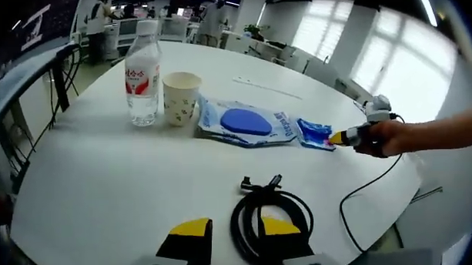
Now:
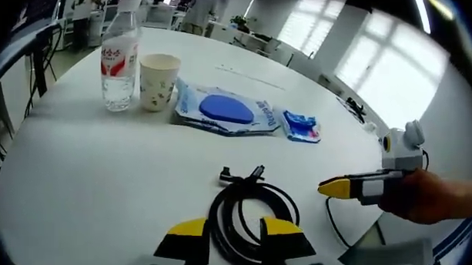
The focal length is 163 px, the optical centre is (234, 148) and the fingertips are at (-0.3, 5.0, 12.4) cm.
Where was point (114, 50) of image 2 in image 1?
[137, 71]
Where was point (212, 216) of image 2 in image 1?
[234, 222]
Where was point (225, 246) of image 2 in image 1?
[247, 250]
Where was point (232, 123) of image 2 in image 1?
[252, 135]
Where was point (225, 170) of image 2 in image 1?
[245, 179]
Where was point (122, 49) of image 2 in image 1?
[145, 70]
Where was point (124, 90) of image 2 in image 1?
[149, 107]
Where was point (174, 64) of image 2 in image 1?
[195, 83]
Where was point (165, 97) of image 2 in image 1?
[188, 113]
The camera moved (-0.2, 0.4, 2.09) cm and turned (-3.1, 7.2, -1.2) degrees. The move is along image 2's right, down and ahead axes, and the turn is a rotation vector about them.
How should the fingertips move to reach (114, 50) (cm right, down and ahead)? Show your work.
In image 1: (137, 71)
Lens distortion: too large to triangulate
Depth ≈ 13.5 cm
Right of the camera ≈ -15.4 cm
Down from the camera ≈ -12.5 cm
From the fingertips = (right, down, depth) − fingertips = (-15.4, -12.5, 13.5) − (-0.3, 5.0, 12.4) = (-15.1, -17.5, 1.1) cm
If I closed now, would that point be between the fingertips? no
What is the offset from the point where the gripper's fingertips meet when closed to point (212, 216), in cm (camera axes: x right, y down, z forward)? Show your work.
In image 1: (234, 222)
Lens distortion: small
Corrected for the turn = (234, 222) rotated by (3.1, -7.2, 1.2) degrees = (212, 212)
Parallax in y = 212 − 216 = -4 px, too small to triangulate
Depth ≈ 16.2 cm
Right of the camera ≈ -2.4 cm
Down from the camera ≈ 7.3 cm
From the fingertips = (right, down, depth) − fingertips = (-2.4, 7.3, 16.2) − (-0.3, 5.0, 12.4) = (-2.1, 2.3, 3.8) cm
If I closed now, would that point be between the fingertips? no
